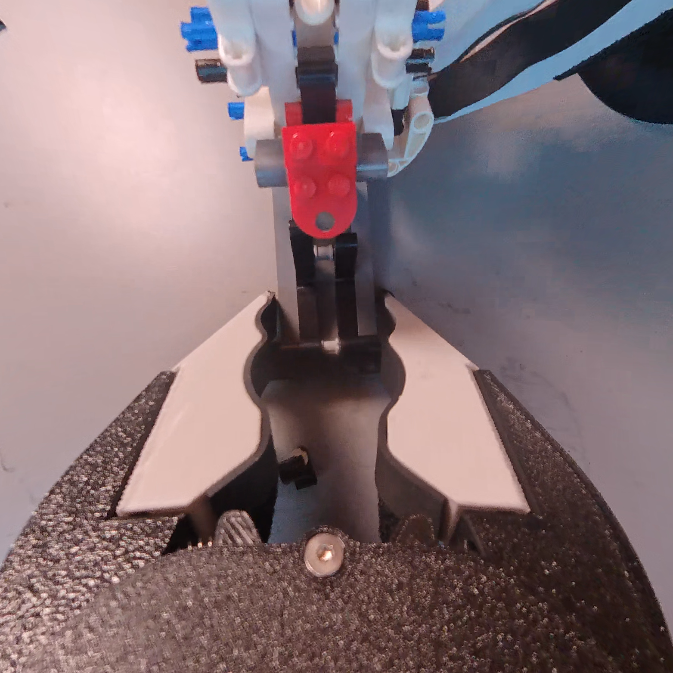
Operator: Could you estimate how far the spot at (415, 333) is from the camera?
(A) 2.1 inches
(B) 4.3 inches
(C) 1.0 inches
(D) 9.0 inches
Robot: B
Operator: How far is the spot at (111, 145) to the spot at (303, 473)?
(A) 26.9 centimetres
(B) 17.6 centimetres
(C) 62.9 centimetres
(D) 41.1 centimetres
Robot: B
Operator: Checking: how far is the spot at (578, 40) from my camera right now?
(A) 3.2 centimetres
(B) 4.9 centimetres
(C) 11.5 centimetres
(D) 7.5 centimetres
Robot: C
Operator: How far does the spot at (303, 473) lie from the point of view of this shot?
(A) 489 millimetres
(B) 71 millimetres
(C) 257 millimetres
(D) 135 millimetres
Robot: D
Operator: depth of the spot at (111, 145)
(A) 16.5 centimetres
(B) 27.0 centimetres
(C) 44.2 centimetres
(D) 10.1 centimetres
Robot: A
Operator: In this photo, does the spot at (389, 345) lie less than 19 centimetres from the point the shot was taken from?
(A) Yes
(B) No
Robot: A
